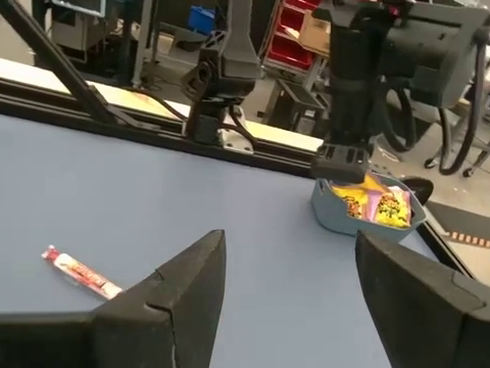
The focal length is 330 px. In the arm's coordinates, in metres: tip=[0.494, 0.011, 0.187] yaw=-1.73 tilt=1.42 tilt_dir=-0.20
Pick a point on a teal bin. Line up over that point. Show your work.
Teal bin: pixel (329, 204)
Going straight down, the gripper lands: below the picture
Offset right in the picture ≈ 0.128 m
Offset up in the picture ≈ 0.288 m
Picture right, in the arm's axes = (cos(yaw), sin(yaw)) = (cos(-1.73), sin(-1.73)) = (-0.159, -0.987)
Picture up, in the arm's axes = (-sin(yaw), cos(yaw)) = (0.987, -0.159)
Move = offset right * picture right + offset up * picture up = 0.128 * (-0.159, -0.987) + 0.288 * (0.987, -0.159) = (0.264, -0.172) m
New position = tip + move = (0.494, 0.011) + (0.264, -0.172) = (0.758, -0.161) m
Length of the move = sqrt(0.264^2 + (-0.172)^2) = 0.315 m
Lined up to begin with (within 0.02 m)? 0.315 >= 0.02, so no
